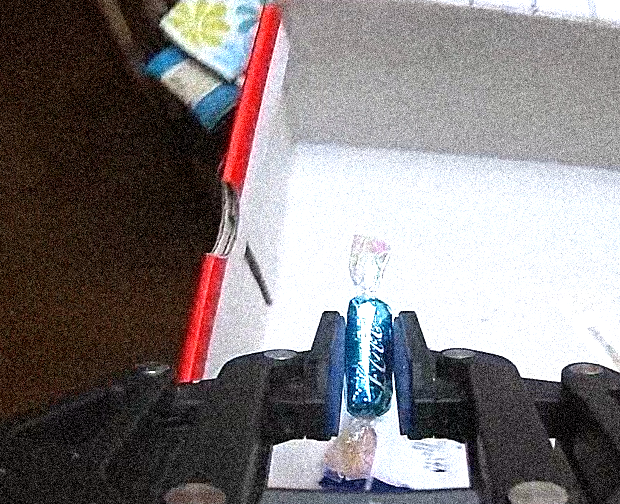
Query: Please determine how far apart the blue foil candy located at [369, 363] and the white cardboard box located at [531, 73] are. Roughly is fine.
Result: 19 centimeters
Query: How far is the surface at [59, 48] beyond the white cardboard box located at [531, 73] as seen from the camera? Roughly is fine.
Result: 110 centimeters
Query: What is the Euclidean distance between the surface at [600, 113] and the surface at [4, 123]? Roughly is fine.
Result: 137 centimeters
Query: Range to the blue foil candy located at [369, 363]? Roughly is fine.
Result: 13 centimeters
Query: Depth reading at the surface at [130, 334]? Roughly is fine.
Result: 105 centimeters
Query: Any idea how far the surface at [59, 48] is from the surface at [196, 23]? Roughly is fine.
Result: 92 centimeters
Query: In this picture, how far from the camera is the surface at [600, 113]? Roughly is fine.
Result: 28 centimeters
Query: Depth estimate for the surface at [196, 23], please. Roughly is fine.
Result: 65 centimeters
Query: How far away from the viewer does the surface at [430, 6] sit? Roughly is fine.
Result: 23 centimeters
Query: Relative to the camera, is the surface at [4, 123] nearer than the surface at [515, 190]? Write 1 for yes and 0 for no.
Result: 0
